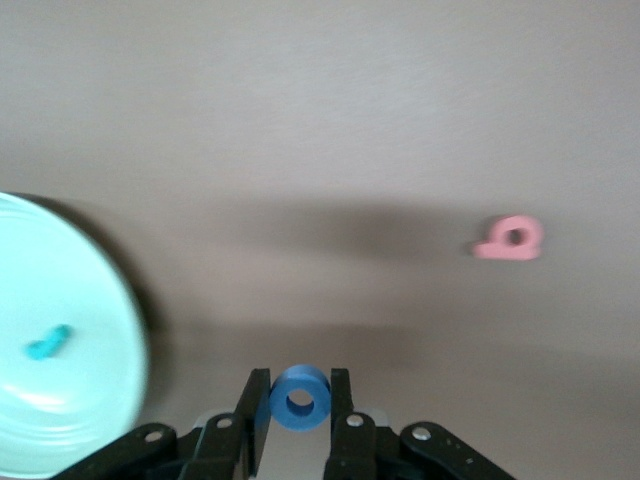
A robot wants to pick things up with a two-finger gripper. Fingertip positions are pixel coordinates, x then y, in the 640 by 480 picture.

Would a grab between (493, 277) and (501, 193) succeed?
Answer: Yes

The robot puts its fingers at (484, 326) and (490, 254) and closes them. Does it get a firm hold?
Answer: No

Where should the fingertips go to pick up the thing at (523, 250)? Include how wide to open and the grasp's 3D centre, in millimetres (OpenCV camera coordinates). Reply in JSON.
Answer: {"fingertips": [[499, 273], [509, 197]], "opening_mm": 45, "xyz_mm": [104, -5, 222]}

